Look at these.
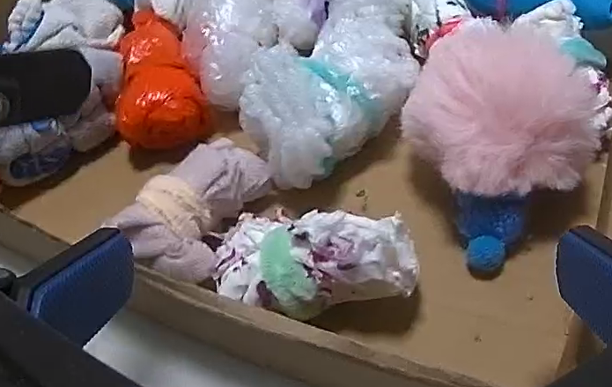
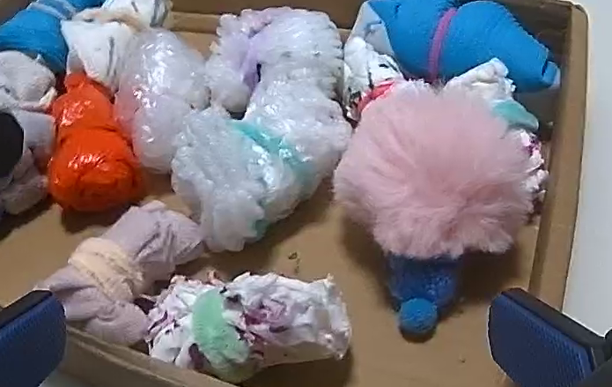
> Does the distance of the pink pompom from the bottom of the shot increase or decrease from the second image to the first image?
increase
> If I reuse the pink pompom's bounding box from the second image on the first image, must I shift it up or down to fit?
up
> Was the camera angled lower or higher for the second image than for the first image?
higher
